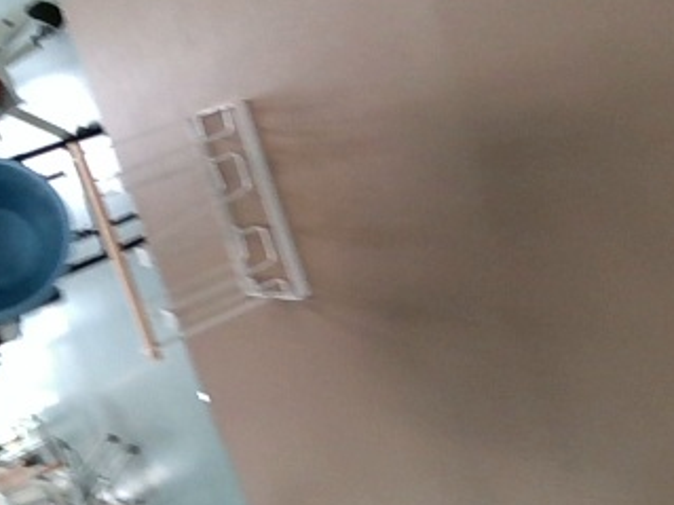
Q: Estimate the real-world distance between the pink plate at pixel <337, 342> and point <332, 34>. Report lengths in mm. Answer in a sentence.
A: The camera can't see the pink plate from here.
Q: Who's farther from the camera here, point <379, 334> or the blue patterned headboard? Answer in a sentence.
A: I can't answer that: there isn't a blue patterned headboard in the photo.
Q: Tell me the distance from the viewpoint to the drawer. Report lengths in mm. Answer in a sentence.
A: I can't spot any drawer.
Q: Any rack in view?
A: yes
